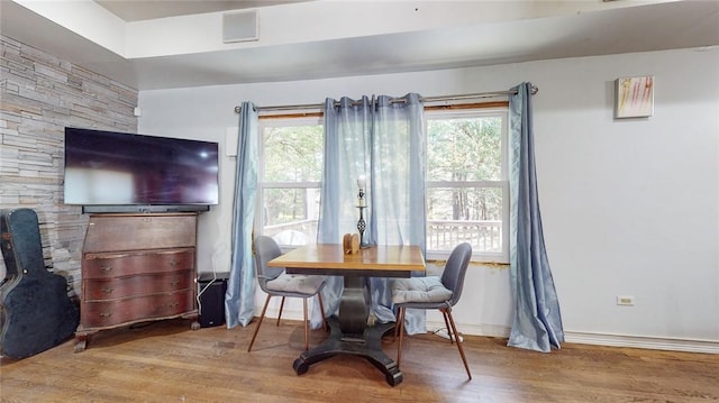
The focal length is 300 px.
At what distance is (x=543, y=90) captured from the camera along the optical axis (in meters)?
2.47

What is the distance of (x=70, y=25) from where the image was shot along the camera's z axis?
2.04 metres

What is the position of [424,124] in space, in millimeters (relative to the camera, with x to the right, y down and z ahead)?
(580, -696, 2668)

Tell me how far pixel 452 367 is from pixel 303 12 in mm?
2728

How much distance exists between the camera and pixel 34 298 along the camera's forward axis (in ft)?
7.10

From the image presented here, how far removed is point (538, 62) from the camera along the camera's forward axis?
247cm

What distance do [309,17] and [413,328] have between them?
258 cm

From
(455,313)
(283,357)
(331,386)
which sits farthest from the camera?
(455,313)

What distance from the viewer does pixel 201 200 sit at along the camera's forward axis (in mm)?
2779

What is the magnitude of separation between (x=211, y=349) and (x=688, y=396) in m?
3.12

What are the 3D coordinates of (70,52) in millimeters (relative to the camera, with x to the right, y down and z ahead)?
(-2286, -1181, 2350)

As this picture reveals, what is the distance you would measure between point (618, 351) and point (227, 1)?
3.91 meters

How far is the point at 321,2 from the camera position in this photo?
7.02ft

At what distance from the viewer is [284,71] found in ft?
8.71

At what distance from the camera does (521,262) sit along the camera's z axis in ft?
7.91

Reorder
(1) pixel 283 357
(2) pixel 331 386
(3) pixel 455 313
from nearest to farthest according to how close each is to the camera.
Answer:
(2) pixel 331 386 → (1) pixel 283 357 → (3) pixel 455 313

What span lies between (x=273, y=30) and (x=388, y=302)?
2357 mm

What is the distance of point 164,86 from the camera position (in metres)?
3.04

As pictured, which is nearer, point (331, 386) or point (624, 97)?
point (331, 386)

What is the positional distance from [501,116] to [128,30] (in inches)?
125

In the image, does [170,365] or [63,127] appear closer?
[170,365]

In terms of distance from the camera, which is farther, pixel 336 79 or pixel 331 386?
pixel 336 79

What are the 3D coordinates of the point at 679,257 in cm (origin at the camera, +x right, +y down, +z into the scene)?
(247, 43, 230)
